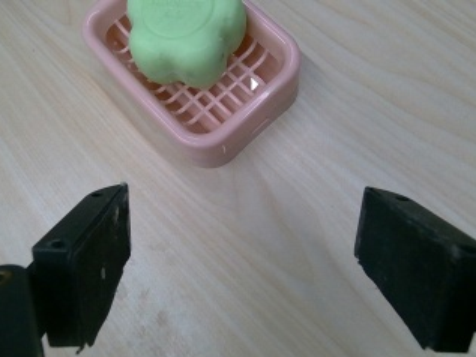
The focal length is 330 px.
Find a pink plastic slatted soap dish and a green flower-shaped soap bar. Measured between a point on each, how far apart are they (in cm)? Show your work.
Pink plastic slatted soap dish: at (234, 128), depth ~ 17.0 cm
Green flower-shaped soap bar: at (186, 39), depth ~ 16.2 cm
Difference across the image ~ 4.9 cm
Depth difference = 17.0 - 16.2 = 0.8 cm
Straight-line distance = sqrt(difference across the image**2 + depth difference**2) = sqrt(4.9**2 + 0.8**2) = 5.0 cm
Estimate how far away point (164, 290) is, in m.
0.187
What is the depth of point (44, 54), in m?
0.237
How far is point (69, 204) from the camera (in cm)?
20.7
